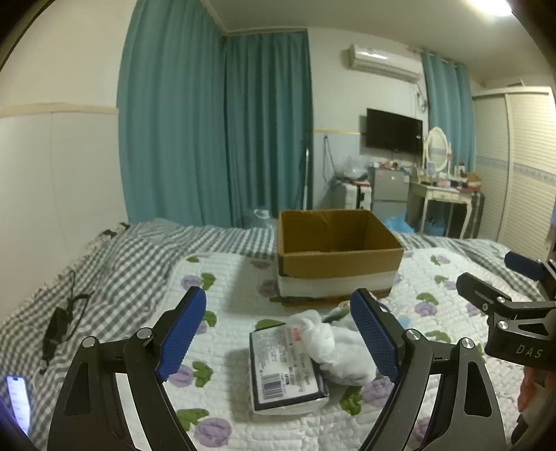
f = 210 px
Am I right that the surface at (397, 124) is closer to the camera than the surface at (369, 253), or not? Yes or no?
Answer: no
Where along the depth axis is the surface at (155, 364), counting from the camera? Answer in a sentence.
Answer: The depth is 5.5 centimeters.
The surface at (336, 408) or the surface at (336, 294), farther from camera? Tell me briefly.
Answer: Farther: the surface at (336, 294)
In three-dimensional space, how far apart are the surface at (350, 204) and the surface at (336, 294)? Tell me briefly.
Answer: 160.9 centimeters or so.
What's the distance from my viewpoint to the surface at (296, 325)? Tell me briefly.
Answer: 23.3 centimeters.
